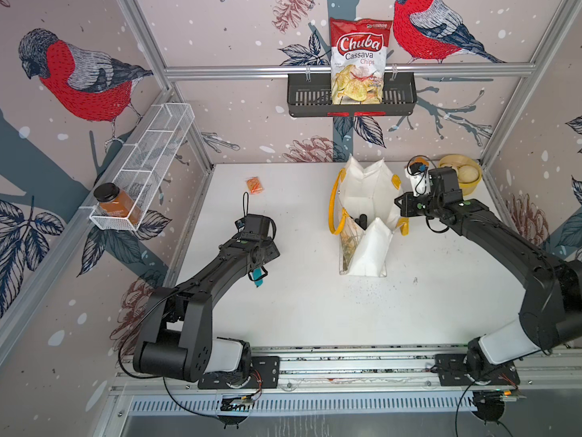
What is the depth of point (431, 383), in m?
0.730
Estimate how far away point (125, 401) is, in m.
0.715
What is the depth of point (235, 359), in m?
0.625
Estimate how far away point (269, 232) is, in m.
0.767
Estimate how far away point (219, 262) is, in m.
0.565
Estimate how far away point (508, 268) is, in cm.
52.4
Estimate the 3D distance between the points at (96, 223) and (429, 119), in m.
1.091
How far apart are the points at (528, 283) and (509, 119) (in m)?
0.813
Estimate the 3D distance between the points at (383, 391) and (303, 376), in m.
0.203
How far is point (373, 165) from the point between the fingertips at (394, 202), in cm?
13.0
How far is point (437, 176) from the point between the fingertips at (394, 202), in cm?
21.5
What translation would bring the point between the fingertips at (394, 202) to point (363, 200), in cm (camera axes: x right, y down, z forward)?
-7.3, 0.3, 21.0
